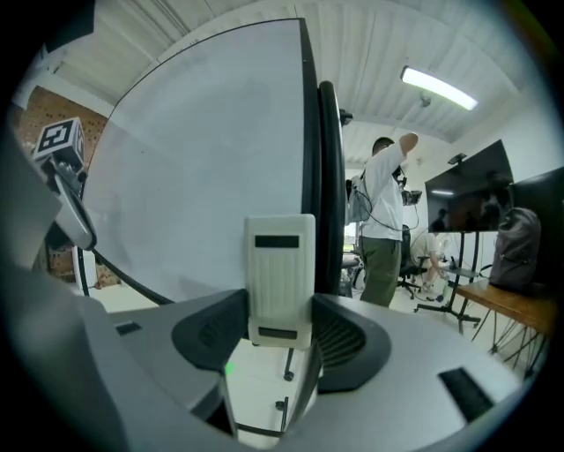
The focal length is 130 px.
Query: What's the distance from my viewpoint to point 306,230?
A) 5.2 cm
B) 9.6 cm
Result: B
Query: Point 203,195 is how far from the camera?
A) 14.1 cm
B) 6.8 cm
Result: A
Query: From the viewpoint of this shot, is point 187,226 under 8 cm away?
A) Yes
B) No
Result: B
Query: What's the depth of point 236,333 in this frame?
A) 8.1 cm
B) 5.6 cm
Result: A
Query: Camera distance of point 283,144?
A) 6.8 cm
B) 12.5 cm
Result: B
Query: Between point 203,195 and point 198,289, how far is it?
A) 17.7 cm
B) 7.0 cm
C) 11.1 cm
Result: C
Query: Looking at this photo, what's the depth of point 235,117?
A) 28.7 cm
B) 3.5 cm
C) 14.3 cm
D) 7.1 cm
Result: C
